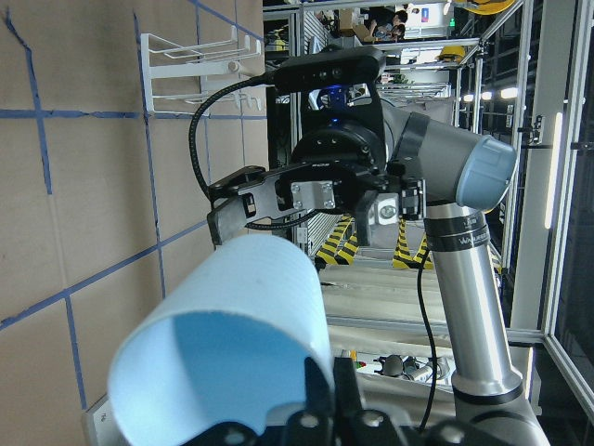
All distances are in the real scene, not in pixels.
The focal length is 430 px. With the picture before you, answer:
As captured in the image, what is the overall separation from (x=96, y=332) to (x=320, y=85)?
21.02 inches

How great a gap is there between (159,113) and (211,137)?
22.3 centimetres

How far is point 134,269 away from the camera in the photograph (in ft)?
2.44

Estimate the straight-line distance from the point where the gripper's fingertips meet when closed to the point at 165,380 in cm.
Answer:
6.4

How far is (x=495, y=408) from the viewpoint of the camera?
1.784 feet

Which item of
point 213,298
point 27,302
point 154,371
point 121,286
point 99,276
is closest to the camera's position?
point 213,298

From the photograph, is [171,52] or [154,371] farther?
[171,52]

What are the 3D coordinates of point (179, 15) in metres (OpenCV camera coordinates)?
(-0.243, -0.416, 0.861)

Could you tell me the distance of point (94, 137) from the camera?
63.6cm

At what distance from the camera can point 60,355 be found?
0.58 m

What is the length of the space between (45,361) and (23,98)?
335 mm

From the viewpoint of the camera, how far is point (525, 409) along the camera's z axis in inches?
21.48

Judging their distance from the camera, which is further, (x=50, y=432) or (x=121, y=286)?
(x=121, y=286)

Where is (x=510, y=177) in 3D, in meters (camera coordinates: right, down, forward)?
(0.205, -0.045, 0.419)

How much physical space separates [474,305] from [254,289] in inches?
18.83

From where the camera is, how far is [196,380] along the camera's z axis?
0.18 metres

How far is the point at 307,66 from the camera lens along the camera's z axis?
1.064 ft

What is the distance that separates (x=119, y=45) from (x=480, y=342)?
69.3cm

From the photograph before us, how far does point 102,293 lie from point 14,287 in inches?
6.29

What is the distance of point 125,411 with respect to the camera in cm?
14.4

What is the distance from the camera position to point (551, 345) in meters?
1.35

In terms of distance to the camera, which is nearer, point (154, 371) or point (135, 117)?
point (154, 371)

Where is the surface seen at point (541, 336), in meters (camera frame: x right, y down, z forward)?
(0.791, 0.375, 1.408)

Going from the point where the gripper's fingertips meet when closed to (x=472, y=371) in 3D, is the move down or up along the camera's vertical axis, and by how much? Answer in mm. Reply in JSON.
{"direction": "down", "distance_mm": 138}

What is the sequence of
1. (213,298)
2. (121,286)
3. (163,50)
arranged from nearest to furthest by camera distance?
(213,298) < (121,286) < (163,50)

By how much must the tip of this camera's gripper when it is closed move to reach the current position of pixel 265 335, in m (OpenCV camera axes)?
(-0.028, -0.006, 0.037)

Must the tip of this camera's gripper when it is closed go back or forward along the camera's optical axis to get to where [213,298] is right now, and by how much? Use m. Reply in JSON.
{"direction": "back", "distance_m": 0.031}
